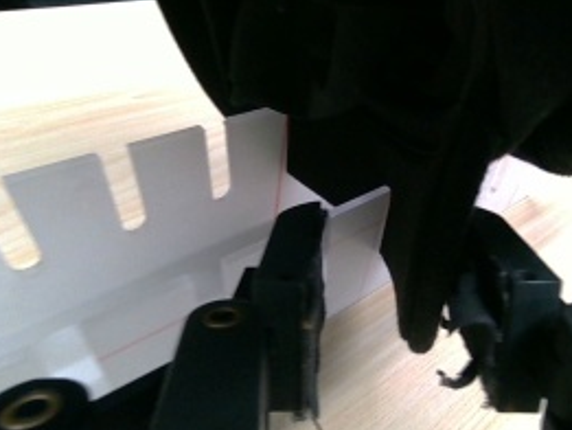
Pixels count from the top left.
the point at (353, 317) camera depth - 207 millimeters
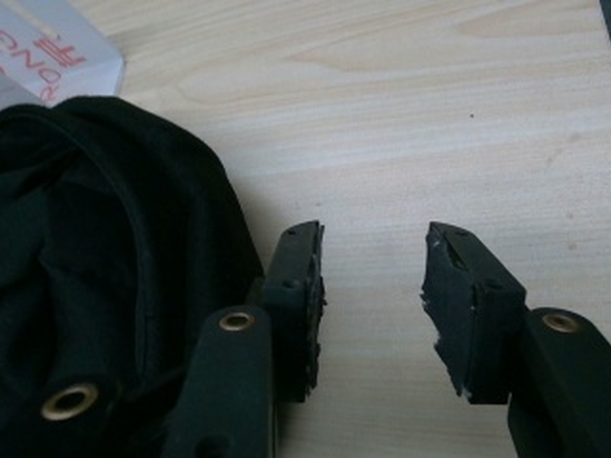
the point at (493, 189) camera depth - 156 millimeters
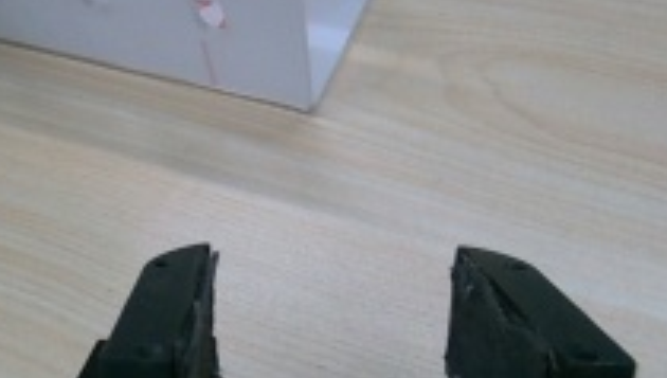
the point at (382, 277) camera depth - 185 millimeters
